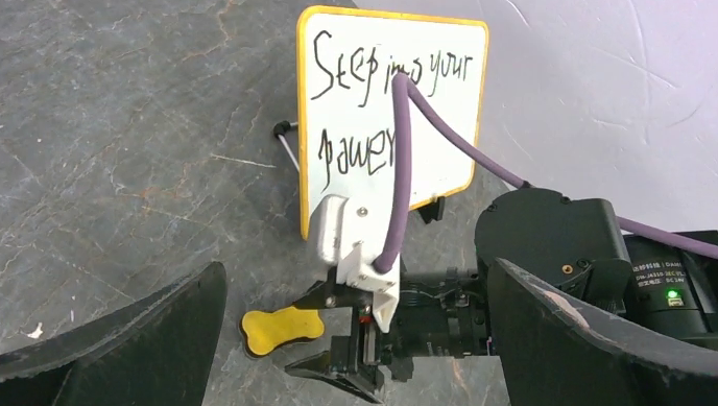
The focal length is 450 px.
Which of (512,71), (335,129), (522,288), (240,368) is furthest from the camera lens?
(512,71)

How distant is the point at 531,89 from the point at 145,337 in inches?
27.14

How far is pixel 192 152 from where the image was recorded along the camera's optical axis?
432 mm

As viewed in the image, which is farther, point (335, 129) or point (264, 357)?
point (335, 129)

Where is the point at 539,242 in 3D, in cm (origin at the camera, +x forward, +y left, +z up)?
(21.2, -8.5, -1.9)

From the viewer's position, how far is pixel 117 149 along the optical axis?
39.2cm

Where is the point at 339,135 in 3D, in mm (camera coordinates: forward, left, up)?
(418, 18, 62)

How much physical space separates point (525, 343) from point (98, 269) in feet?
1.078

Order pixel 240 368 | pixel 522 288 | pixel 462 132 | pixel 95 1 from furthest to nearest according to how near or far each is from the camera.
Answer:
pixel 462 132, pixel 95 1, pixel 240 368, pixel 522 288

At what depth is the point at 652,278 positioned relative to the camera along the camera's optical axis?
0.240m

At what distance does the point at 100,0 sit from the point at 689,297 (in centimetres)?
55.2

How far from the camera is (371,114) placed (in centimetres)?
44.3

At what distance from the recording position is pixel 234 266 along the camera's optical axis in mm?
400

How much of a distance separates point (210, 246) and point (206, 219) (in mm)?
27

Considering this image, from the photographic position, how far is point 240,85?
1.667 feet

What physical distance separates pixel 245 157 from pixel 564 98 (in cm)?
47.0

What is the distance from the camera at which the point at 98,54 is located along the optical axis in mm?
428

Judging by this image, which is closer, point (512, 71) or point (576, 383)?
point (576, 383)

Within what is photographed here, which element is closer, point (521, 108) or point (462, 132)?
point (462, 132)

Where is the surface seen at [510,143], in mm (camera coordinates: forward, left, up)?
(733, -246, 96)

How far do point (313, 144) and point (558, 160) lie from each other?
46.3 cm

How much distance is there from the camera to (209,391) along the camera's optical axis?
0.339m

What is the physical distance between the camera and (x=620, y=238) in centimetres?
20.4
